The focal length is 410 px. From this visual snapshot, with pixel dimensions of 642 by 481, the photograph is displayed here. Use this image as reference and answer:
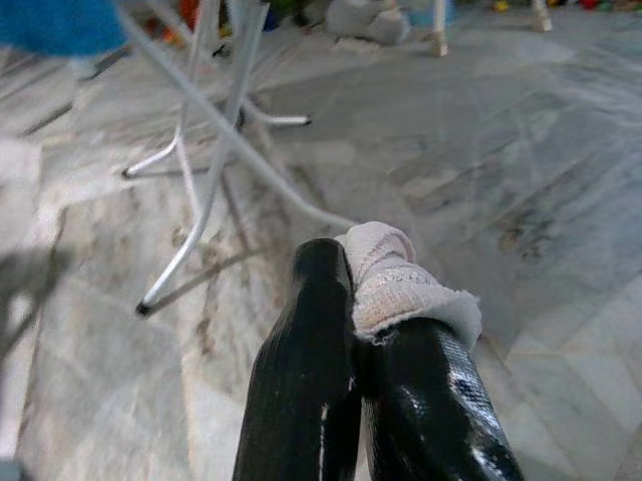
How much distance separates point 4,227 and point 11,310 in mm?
289

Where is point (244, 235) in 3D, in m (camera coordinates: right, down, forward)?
(-0.206, -0.011, 1.037)

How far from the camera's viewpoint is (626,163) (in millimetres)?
1162

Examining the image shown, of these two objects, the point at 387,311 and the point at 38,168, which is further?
the point at 38,168

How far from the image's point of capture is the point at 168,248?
102.7 centimetres

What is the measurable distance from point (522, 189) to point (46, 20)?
1089 millimetres

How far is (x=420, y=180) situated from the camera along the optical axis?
44.56 inches

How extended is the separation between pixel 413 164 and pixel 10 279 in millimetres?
1089

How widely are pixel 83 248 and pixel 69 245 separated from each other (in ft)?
0.144

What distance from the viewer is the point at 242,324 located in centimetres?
88.8

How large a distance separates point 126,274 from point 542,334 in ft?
3.118

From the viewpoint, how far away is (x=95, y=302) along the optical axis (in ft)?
3.080

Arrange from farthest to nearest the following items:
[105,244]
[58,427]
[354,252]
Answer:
[105,244] > [58,427] > [354,252]

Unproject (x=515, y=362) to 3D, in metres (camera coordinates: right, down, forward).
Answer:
(0.380, 0.244, 0.810)

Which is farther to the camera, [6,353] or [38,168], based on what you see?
[38,168]

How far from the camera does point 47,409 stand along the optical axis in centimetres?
79.9

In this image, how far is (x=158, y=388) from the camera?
812mm

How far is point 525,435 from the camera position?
28.55 inches

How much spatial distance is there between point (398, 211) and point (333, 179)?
212mm

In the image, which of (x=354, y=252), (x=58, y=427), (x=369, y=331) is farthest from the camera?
(x=58, y=427)

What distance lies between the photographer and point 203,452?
2.415 feet

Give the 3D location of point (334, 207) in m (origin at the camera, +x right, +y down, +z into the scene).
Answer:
(0.025, -0.086, 1.075)
